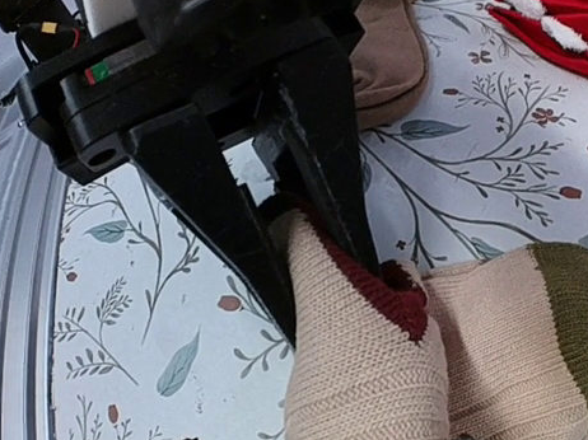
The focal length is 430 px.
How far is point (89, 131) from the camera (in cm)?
8.7
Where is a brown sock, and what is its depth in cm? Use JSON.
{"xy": [388, 61], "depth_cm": 21.8}
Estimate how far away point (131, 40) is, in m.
0.092
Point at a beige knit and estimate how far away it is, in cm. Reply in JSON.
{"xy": [365, 398], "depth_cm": 9.1}
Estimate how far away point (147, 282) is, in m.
0.191
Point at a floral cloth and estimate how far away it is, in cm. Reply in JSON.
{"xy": [518, 151], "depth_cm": 17.5}
